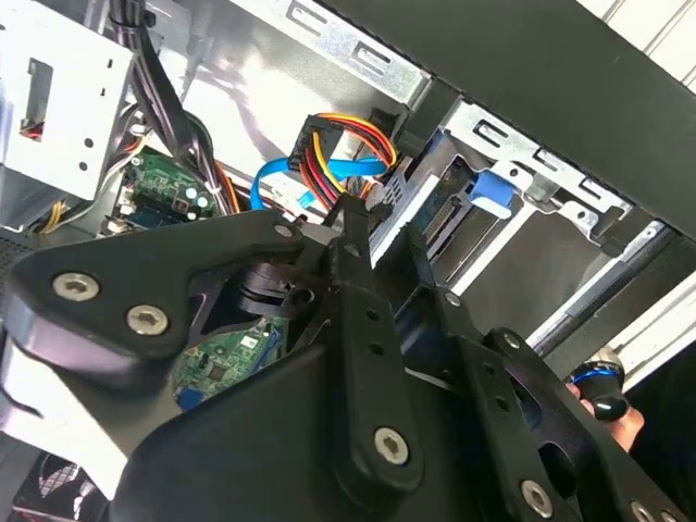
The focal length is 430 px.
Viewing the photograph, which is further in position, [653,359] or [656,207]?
[653,359]

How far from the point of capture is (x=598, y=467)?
8.5cm

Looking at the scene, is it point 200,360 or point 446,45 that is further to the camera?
point 200,360

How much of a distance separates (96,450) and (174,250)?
3.7cm

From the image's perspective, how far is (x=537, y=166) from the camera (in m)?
0.151

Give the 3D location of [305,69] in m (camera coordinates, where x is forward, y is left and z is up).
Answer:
(0.290, 0.028, 0.128)

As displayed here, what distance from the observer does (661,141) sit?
0.463 ft

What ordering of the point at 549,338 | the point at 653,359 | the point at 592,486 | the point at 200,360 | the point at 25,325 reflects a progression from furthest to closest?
the point at 653,359, the point at 200,360, the point at 549,338, the point at 592,486, the point at 25,325

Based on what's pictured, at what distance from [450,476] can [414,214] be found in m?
0.133

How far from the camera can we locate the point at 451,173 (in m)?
0.184

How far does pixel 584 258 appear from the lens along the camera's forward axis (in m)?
0.196

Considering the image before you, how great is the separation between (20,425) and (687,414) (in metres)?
0.756

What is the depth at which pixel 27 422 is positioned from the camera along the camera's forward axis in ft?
0.237

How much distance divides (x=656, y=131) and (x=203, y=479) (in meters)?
0.162

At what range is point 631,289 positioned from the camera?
6.81 inches

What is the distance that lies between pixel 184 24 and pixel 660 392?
29.40 inches

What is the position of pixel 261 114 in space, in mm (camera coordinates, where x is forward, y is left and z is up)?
(307, 60, 103)

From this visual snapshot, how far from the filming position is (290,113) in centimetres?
30.6

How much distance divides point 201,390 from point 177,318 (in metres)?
0.409

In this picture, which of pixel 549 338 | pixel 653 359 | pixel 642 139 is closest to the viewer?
pixel 642 139

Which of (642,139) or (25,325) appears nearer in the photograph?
(25,325)

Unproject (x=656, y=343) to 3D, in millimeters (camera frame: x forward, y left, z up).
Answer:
(431, -313, -85)

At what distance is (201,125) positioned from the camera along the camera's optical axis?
0.249 m
